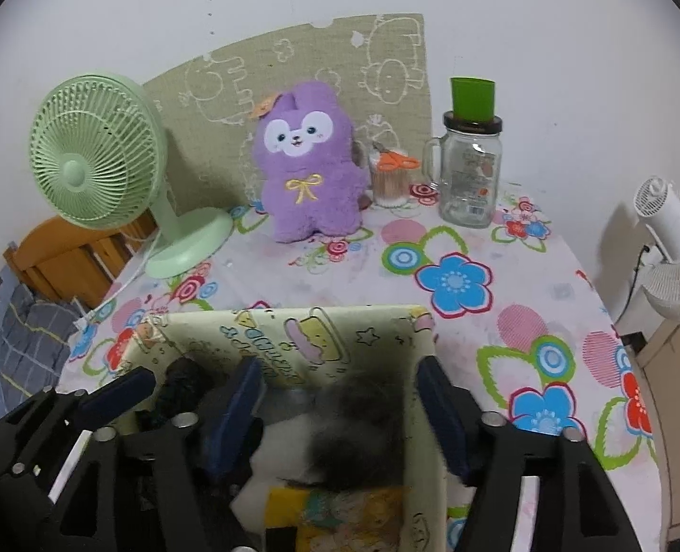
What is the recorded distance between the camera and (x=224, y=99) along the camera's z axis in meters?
0.376

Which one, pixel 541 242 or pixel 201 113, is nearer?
pixel 541 242

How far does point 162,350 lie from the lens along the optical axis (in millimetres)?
186

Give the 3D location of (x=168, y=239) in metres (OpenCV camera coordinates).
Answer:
(-0.271, -0.060, 0.406)

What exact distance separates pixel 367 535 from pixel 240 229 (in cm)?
42.8

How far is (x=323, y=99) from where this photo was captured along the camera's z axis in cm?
34.4

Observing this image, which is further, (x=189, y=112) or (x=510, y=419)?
(x=189, y=112)

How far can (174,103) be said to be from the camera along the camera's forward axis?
0.374 metres

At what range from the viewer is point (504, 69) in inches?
12.13

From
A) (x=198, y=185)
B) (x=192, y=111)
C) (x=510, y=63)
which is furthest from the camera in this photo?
(x=198, y=185)

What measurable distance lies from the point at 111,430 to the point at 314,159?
336 mm

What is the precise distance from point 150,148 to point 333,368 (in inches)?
11.68

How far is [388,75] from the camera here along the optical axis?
347mm

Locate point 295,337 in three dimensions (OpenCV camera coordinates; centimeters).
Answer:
(-2.6, 3.6, 17.1)

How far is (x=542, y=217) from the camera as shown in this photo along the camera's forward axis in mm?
346

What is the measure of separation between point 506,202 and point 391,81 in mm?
248

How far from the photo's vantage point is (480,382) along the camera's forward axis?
20.5 cm

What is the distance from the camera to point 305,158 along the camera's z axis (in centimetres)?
33.5

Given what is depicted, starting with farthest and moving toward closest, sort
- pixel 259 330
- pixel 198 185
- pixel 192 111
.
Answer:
pixel 198 185 > pixel 192 111 > pixel 259 330

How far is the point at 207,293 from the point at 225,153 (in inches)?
10.09

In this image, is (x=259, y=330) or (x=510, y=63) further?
(x=510, y=63)

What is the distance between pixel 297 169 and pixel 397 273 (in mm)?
172

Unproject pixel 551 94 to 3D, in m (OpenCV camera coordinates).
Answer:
(0.343, -0.300, 0.313)
